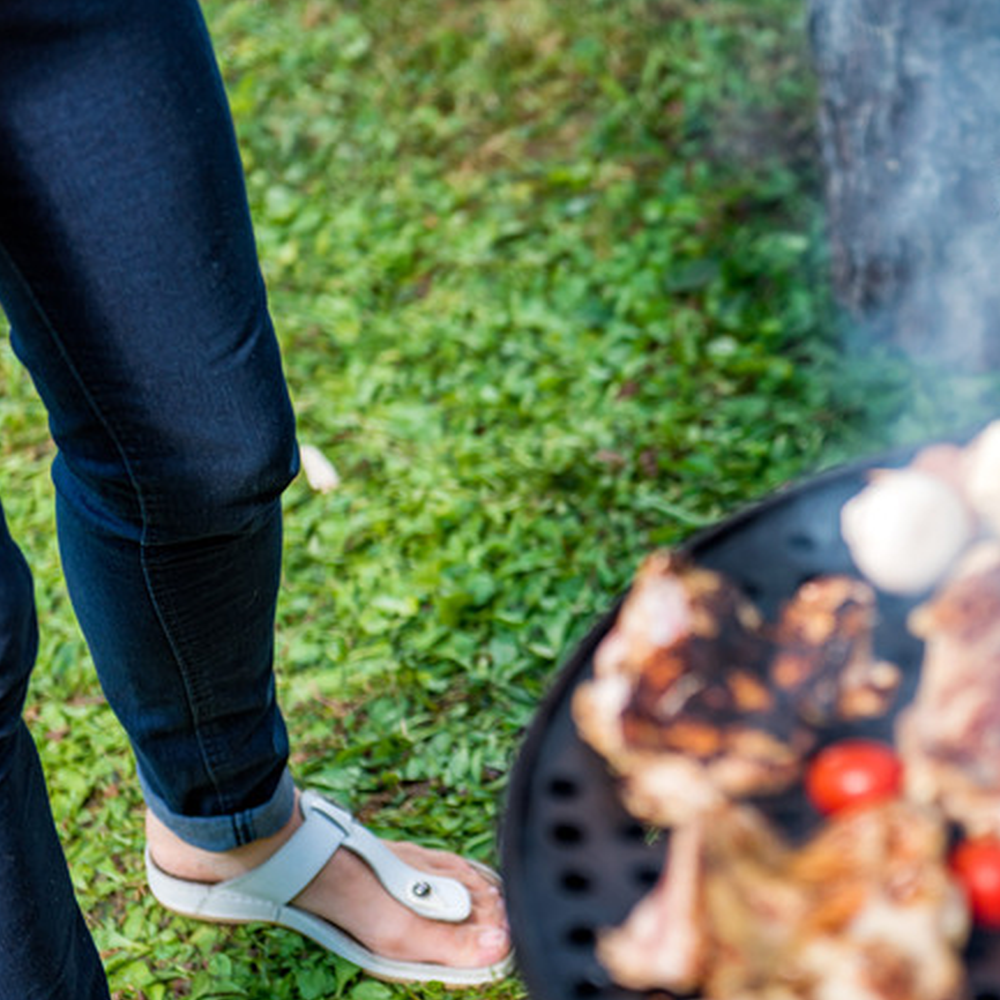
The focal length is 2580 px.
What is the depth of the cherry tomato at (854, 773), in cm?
97.8
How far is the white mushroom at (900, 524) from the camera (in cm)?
104.2
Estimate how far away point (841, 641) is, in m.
1.009
